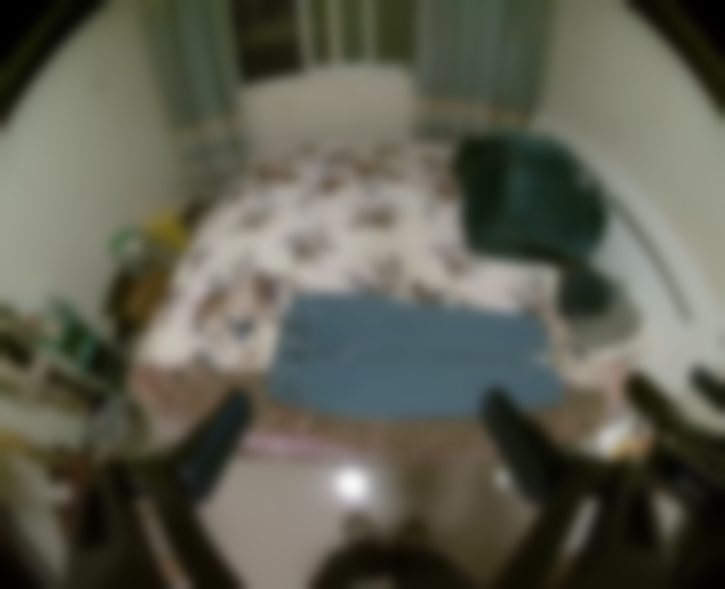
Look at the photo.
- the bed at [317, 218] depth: 110.6cm
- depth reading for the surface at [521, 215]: 86.8cm
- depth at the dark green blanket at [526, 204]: 86.5cm
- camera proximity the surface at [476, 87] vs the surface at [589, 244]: the surface at [589, 244]
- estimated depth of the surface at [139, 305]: 114.2cm
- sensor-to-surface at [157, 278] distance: 128.6cm
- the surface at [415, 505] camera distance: 86.8cm
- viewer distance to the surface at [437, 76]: 125.5cm
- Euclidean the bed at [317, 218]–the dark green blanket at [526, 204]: 84.4cm
